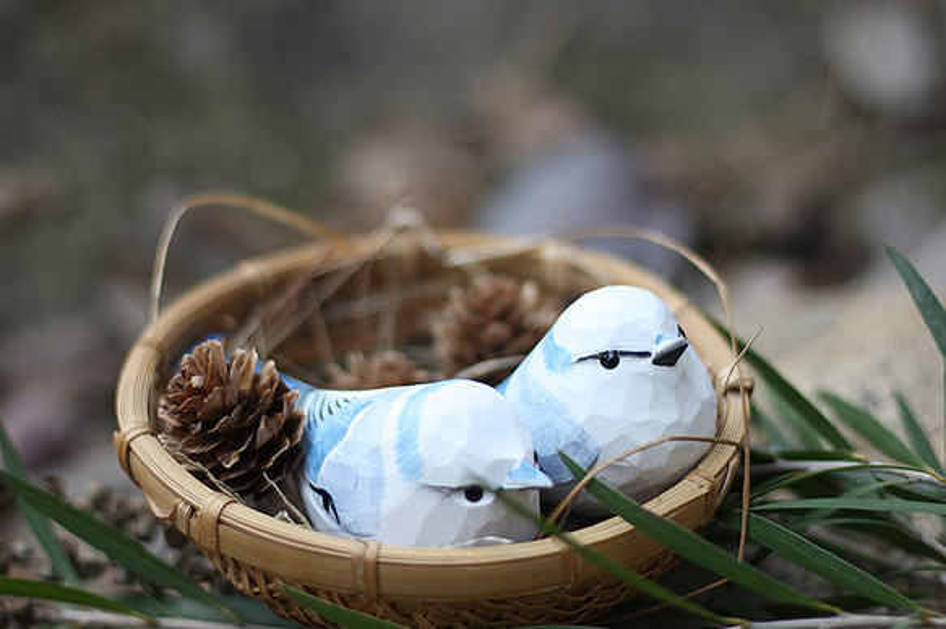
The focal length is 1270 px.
In the actual world, the small white bird figurine located at 417,462 is how far from the green grass blade located at 692,543, in mm? Answer in JSON.
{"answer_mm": 64}
depth from camera for the basket rim located at 344,551
(Unit: mm) Answer in JSON.
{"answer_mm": 279}
Check: the green grass blade located at 692,543 nearer than 100mm to camera? Answer in JSON.
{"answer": false}
How far apart are the small pine cone located at 231,420 and the basket rim located at 344,551 in real space, point to point, in mm? Answer in JSON.
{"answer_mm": 52}
Check whether the distance from the camera to the small pine cone located at 231,420 exceeds 200mm. Answer in JSON.
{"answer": true}
Tell me how far it is between the point at 666,399 and the point at 403,511. (Unit: mm) Answer in JSON.
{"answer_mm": 68}
